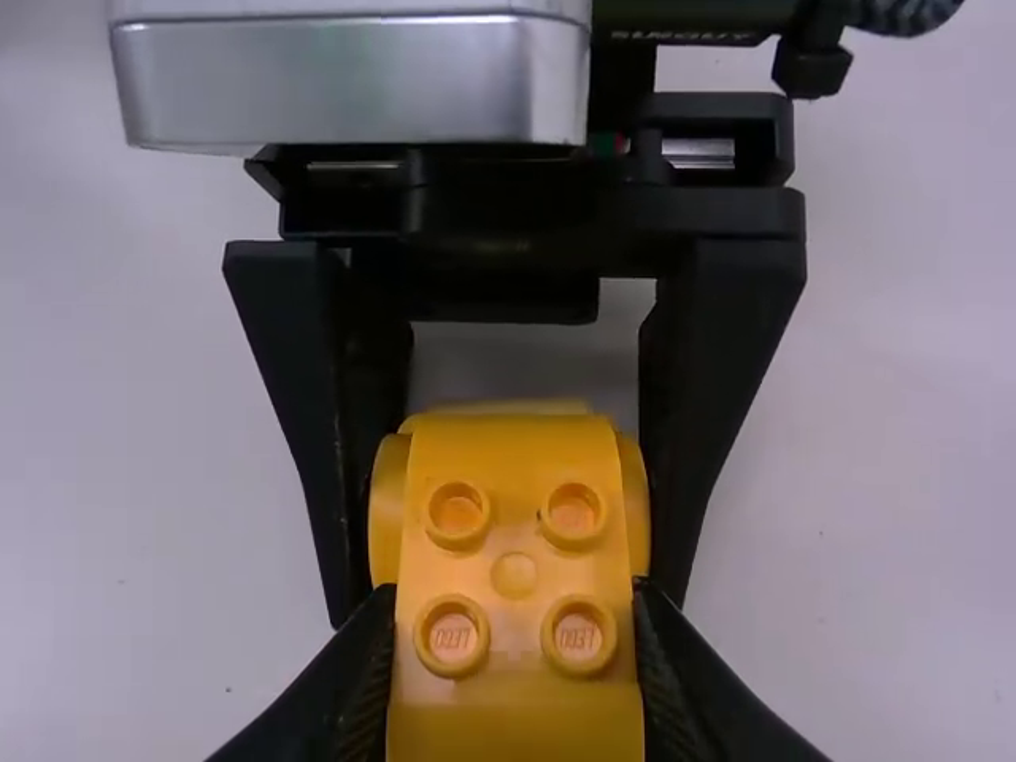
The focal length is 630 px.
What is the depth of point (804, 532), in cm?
14.7
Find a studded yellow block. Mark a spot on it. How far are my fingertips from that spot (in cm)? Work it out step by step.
Where the fingertips would meet: at (514, 616), depth ~ 9.5 cm
Studded yellow block: at (515, 627), depth ~ 8.1 cm
Ahead = object depth - fingertip depth = 8.1 - 9.5 = -1.4 cm
Right of the fingertips ~ 0.0 cm
Down from the fingertips ~ -0.4 cm
Distance = sqrt(ahead**2 + right**2 + down**2) = sqrt((-1.4)**2 + 0.0**2 + (-0.4)**2) = 1.5 cm
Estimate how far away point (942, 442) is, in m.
0.159
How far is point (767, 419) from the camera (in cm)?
16.3
